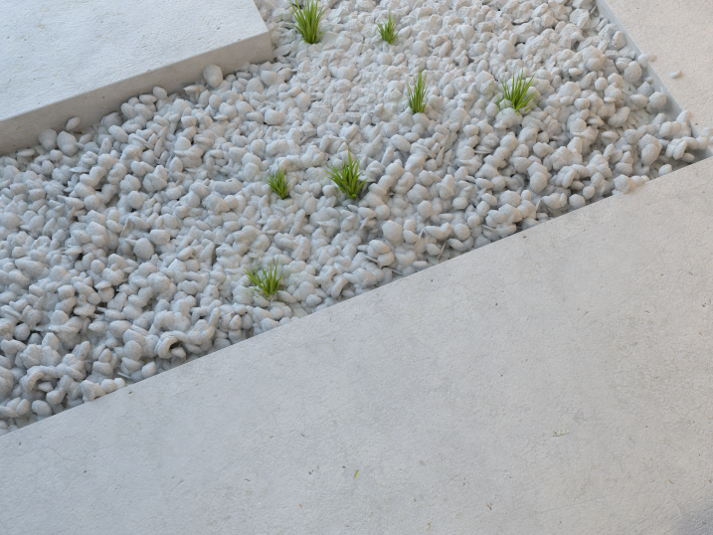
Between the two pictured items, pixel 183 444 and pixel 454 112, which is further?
pixel 454 112

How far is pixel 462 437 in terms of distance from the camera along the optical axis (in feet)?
5.73

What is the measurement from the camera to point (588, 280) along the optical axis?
75.2 inches

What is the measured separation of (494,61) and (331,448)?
1070 mm

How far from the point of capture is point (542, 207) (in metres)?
2.06

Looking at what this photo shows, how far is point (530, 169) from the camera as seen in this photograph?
2033 mm

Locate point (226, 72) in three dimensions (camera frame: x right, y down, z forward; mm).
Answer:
(-321, -479, 2217)

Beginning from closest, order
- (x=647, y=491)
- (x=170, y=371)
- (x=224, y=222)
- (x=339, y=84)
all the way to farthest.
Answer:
(x=647, y=491)
(x=170, y=371)
(x=224, y=222)
(x=339, y=84)

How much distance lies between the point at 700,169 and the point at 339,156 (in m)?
0.83

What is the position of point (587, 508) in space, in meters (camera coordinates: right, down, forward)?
(0.45, 0.47, 1.67)

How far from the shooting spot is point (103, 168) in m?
2.04

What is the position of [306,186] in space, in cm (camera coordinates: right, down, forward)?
(-11, -19, 205)

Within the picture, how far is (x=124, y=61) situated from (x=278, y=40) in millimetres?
393

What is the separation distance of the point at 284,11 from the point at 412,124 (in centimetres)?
47

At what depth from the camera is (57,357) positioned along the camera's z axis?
1848 mm

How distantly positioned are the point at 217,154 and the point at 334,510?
0.88 meters

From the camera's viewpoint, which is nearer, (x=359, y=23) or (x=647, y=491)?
(x=647, y=491)

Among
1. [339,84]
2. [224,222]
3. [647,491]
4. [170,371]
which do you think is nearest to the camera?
[647,491]

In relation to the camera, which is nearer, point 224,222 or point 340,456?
point 340,456

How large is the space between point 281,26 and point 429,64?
15.5 inches

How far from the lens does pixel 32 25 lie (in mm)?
2177

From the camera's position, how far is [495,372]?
5.94ft

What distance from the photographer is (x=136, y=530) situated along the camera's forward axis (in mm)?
1665
